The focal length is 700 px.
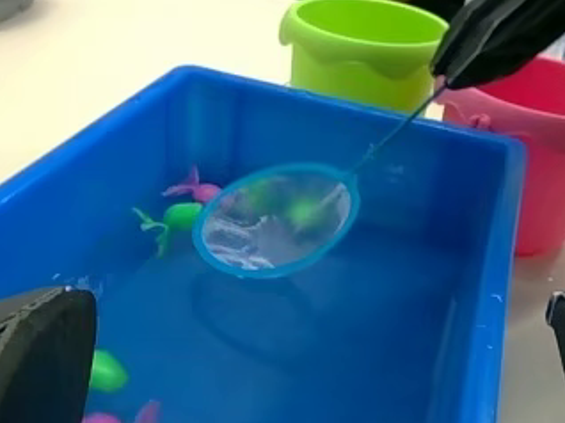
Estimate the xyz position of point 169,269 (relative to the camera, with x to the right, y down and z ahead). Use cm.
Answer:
(-5.6, 2.9, 34.5)

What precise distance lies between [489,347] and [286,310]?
12.6 centimetres

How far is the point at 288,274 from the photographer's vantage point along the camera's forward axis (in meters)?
0.342

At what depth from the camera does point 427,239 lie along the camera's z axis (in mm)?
353

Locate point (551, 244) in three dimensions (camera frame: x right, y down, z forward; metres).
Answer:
(0.147, 0.018, 0.380)

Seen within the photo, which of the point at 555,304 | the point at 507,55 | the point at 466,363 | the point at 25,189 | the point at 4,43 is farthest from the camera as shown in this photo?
the point at 4,43

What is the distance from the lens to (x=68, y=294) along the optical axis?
0.297 ft

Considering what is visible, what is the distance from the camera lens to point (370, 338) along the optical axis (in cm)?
30.3

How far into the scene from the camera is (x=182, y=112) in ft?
1.221

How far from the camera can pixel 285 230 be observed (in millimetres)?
340

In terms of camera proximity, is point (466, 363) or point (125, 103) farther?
point (125, 103)

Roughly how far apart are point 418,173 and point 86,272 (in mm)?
161

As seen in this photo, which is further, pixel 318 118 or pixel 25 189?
pixel 318 118

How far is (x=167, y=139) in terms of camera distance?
365 mm

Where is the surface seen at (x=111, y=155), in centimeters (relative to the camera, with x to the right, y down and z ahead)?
(-7.7, -2.4, 31.7)

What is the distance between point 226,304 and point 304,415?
0.078 metres

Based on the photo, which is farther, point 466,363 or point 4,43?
point 4,43

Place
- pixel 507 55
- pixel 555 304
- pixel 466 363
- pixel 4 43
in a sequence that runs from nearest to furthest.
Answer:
pixel 555 304
pixel 466 363
pixel 507 55
pixel 4 43

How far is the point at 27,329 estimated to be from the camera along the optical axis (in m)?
0.075

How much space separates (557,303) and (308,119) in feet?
0.860

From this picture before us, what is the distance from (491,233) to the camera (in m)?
0.260

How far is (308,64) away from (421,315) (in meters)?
0.171
